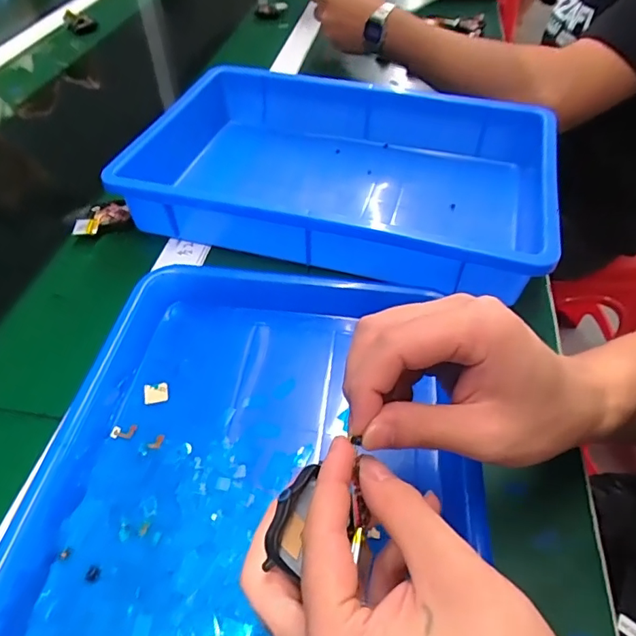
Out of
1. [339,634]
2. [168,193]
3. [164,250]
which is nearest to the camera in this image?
[339,634]

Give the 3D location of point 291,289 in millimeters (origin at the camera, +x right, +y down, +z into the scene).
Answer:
(-21, -22, 390)

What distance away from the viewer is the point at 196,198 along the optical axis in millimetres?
401

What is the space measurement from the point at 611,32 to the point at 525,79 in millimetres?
87

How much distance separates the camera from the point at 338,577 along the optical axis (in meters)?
0.17

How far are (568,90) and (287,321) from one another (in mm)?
392

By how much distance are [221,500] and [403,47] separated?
1.915 ft

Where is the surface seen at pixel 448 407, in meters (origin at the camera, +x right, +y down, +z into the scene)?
(0.058, 0.040, 0.224)

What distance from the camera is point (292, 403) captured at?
13.38 inches

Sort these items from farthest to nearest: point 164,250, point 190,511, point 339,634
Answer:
1. point 164,250
2. point 190,511
3. point 339,634

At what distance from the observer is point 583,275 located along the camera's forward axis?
0.89 meters

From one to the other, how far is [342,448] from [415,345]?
5.2cm

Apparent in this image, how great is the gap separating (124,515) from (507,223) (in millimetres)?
399

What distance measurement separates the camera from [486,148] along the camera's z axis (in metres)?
0.52

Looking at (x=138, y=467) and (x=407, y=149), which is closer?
(x=138, y=467)

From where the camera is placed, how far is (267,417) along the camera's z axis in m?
0.33

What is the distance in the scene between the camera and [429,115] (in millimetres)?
510

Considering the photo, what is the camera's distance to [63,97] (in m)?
1.27

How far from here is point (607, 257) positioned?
2.790 feet

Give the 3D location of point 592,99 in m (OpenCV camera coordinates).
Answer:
(0.292, -0.233, 0.539)

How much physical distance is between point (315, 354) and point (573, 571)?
0.20 meters

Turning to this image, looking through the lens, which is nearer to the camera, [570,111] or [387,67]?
[570,111]

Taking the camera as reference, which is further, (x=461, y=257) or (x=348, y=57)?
(x=348, y=57)
